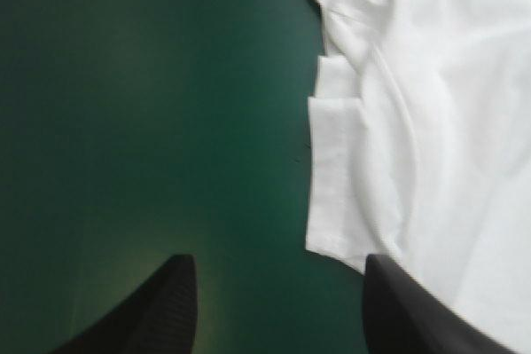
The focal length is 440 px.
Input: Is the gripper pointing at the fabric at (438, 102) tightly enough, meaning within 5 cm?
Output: nope
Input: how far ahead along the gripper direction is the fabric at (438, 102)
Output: The fabric at (438, 102) is 0.18 m ahead.
